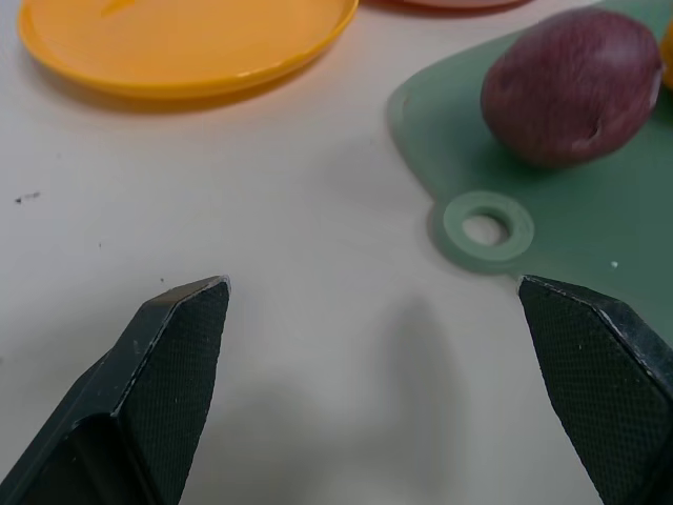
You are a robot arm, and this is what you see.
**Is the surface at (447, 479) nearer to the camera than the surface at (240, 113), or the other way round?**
the surface at (447, 479)

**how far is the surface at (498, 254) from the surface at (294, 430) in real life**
96 mm

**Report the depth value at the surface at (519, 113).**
153 mm

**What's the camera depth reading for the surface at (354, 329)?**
142 mm

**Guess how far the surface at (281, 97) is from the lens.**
226 mm

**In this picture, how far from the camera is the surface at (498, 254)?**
156 mm

